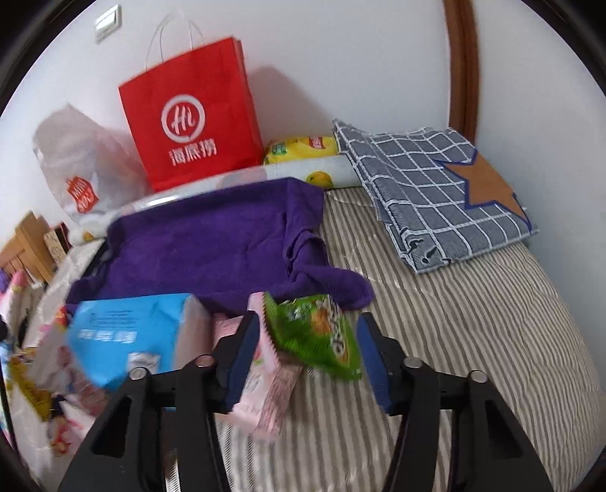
<question>Need depth of the checked cloth near column 435, row 189 from the camera. Reply in plain English.</question>
<answer>Along the camera's viewing axis, the checked cloth near column 435, row 189 is 11 inches out.</answer>
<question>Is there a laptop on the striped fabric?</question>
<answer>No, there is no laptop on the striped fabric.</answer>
<question>what depth is the pale pink packet near column 273, row 394 at
Reply in plain English.</question>
<answer>The distance from the camera to the pale pink packet near column 273, row 394 is 5 inches.</answer>
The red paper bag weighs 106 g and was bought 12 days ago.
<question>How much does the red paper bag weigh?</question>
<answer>106 g</answer>
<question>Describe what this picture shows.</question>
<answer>A black two-fingered gripper reaches over a striped fabric surface holding snack packets, a blue box, folded cloths and shopping bags against a white wall.</answer>
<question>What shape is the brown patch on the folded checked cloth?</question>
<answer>Star-shaped, partly visible</answer>
